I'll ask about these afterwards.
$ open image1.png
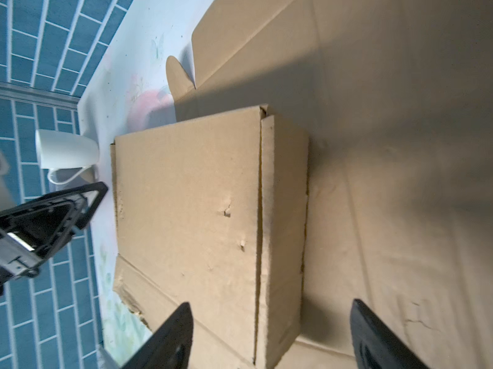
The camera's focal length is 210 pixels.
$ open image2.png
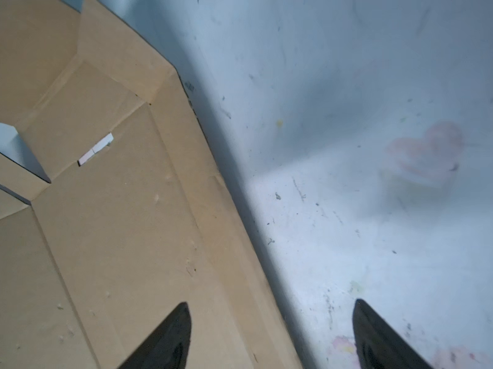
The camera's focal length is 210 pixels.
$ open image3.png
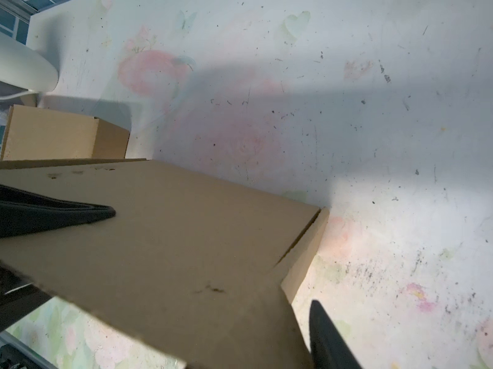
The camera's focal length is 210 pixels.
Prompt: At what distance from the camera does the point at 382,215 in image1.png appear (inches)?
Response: 5.1 in

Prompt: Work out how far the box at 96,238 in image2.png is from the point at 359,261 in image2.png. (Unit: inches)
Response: 9.6 in

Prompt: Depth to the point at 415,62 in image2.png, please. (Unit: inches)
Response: 4.2 in

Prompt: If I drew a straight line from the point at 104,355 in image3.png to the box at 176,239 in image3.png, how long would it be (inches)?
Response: 14.8 in

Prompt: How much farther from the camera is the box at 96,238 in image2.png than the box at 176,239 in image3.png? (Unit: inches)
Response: 3.3 in

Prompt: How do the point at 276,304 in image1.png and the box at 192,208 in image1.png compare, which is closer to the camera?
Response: the point at 276,304 in image1.png

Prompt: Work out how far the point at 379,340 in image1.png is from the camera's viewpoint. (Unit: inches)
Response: 2.5 in

